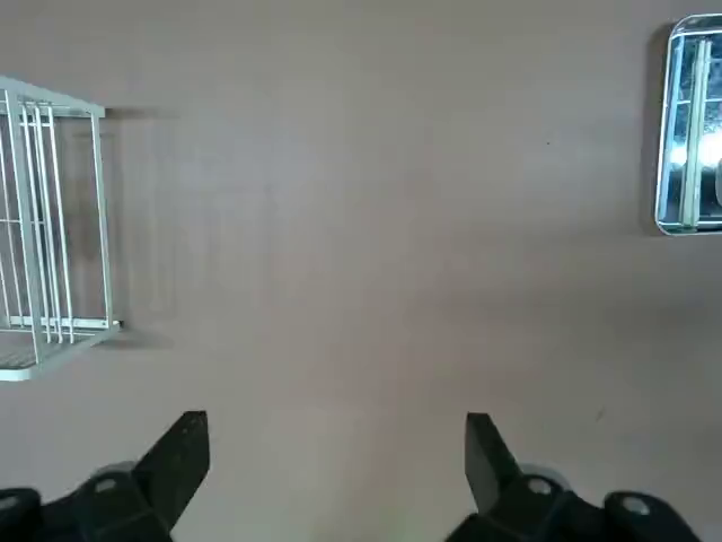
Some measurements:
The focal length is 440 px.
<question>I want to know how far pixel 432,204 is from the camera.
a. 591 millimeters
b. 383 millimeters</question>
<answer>a.</answer>
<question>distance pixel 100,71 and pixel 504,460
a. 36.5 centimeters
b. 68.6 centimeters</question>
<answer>b.</answer>
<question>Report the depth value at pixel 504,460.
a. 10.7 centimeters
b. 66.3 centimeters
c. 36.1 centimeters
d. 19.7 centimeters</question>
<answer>a.</answer>
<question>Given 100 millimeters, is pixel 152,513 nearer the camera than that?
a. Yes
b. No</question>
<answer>a.</answer>
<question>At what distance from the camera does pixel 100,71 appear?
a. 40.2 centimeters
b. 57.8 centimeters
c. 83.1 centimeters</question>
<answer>b.</answer>
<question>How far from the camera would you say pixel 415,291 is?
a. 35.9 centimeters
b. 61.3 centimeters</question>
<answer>b.</answer>
